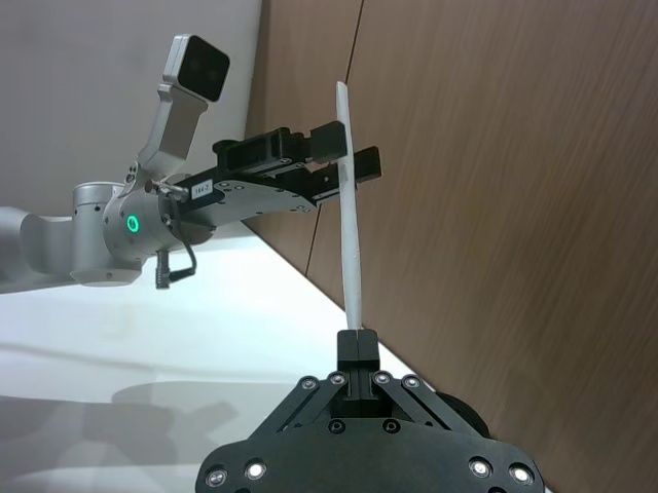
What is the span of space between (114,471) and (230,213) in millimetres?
300

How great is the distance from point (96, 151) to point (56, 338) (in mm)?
451

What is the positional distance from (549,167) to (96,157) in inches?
33.02

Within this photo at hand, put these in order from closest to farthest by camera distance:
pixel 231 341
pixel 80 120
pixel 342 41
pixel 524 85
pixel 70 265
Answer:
pixel 70 265 < pixel 524 85 < pixel 231 341 < pixel 342 41 < pixel 80 120

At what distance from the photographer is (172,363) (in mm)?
533

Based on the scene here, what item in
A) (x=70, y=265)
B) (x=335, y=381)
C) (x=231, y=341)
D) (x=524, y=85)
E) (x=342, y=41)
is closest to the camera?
(x=335, y=381)

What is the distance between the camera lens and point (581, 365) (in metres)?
0.424

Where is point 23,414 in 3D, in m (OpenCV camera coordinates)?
(-0.331, 0.181, 0.430)

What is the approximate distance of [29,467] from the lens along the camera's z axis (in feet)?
1.250

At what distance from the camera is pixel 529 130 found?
1.470ft

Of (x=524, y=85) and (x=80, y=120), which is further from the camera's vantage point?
(x=80, y=120)

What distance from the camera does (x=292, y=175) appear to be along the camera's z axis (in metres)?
0.259

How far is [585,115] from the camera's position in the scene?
40.3 cm

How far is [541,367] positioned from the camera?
0.459 m

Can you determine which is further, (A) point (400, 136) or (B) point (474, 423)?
(A) point (400, 136)

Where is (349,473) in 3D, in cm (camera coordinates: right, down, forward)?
(0.4, 5.2, 9.1)

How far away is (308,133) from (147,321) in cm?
44.7

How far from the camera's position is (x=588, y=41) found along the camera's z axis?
1.297 ft

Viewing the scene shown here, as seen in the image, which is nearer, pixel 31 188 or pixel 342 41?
pixel 342 41

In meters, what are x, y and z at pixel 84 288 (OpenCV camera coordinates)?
(-0.401, 0.068, 0.653)

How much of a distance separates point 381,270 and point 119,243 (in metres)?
0.422

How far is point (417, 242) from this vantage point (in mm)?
593

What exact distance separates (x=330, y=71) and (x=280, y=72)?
0.581 feet
